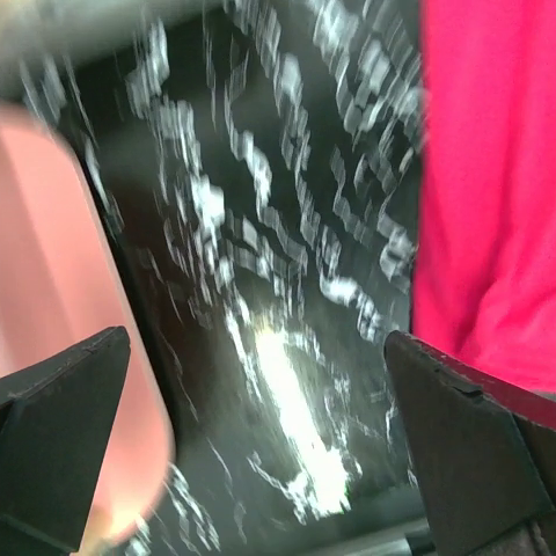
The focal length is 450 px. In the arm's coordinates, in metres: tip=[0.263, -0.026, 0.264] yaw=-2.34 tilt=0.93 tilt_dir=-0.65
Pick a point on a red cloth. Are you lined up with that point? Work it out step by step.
Red cloth: pixel (524, 266)
Where the gripper would land if it went straight down: (304, 319)
Offset right in the picture ≈ 0.176 m
Offset up in the picture ≈ 0.044 m
Picture right, in the arm's axes = (cos(yaw), sin(yaw)) = (cos(-2.34), sin(-2.34)) = (-0.696, -0.718)
Picture up, in the arm's axes = (-sin(yaw), cos(yaw)) = (0.718, -0.696)
Move = offset right * picture right + offset up * picture up = 0.176 * (-0.696, -0.718) + 0.044 * (0.718, -0.696) = (-0.091, -0.157) m
Goal = tip + move = (0.263, -0.026) + (-0.091, -0.157) = (0.172, -0.183) m
Distance to move = sqrt((-0.091)^2 + (-0.157)^2) = 0.181 m
Lined up (within 0.02 m)? 0.181 >= 0.02, so no
